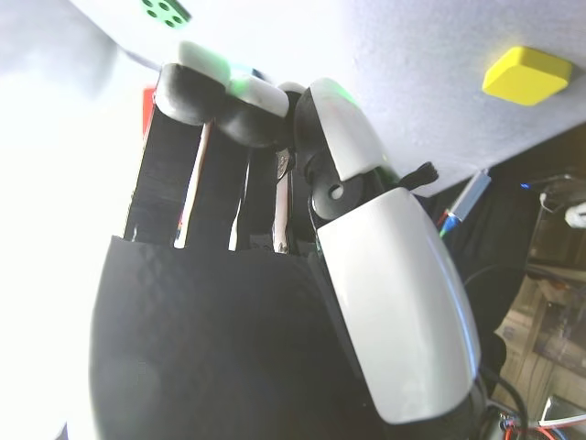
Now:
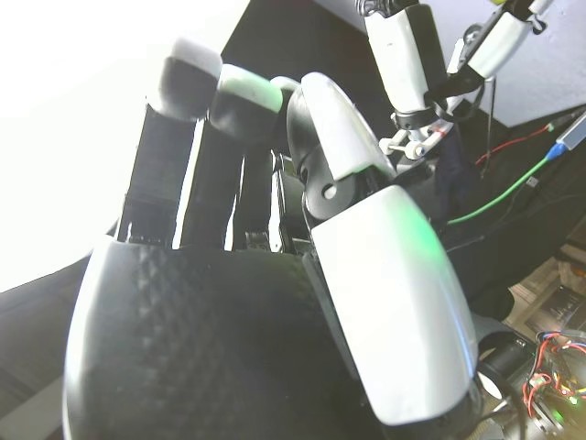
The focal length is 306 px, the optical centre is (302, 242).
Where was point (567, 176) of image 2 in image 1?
[499, 216]
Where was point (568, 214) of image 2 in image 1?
[515, 248]
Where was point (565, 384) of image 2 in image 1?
out of view
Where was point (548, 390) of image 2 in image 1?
out of view
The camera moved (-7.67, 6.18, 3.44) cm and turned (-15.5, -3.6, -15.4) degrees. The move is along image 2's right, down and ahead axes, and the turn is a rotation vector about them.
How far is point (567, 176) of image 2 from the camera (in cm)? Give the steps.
In image 1: (499, 216)
Lens distortion: too large to triangulate
Estimated depth ≈ 127.7 cm
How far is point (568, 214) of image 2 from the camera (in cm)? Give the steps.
In image 1: (515, 248)
Lens distortion: too large to triangulate
Estimated depth ≈ 131.9 cm
